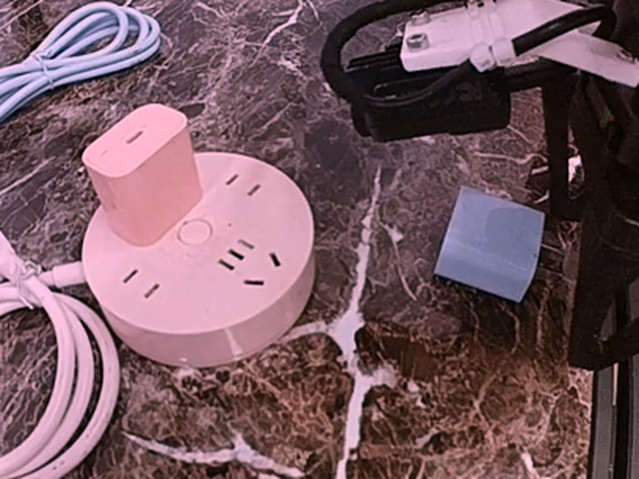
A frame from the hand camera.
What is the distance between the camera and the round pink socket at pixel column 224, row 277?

0.206 m

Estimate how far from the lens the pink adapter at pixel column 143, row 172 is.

0.191 m

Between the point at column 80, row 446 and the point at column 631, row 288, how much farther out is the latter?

0.057 m

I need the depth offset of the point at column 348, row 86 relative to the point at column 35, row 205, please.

-0.109 m

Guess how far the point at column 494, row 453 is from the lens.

0.190 m

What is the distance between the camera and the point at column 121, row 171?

0.186 m

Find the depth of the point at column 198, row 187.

0.227 m

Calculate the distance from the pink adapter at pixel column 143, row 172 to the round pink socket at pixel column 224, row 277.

0.051 m

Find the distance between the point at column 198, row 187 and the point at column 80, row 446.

0.119 m

